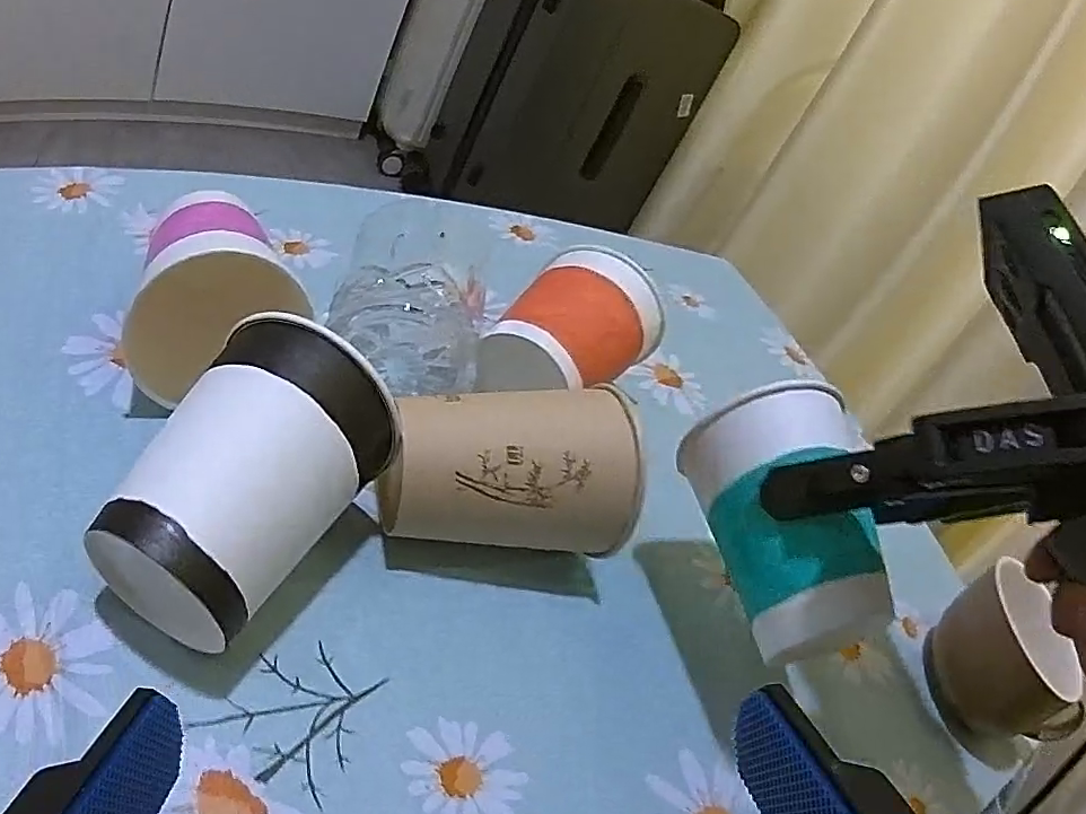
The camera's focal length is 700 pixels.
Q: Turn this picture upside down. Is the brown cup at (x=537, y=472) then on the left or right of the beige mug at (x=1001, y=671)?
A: Right
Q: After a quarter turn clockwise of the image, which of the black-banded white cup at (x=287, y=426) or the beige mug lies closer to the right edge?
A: The black-banded white cup
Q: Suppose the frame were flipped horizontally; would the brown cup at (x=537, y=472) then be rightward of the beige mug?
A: Yes
